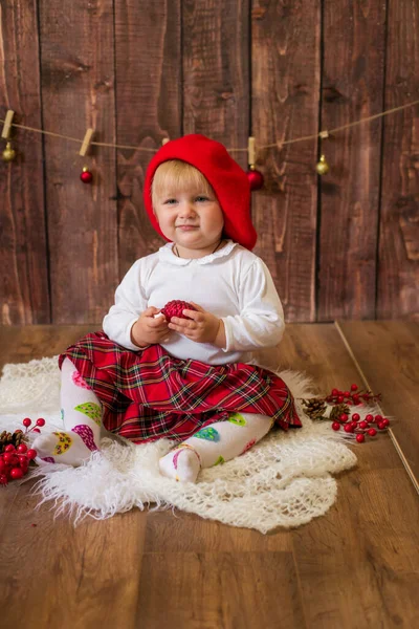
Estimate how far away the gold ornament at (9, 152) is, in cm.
205.7
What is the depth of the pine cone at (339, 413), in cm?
152.8
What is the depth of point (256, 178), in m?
2.055
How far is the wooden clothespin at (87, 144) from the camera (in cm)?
205.9
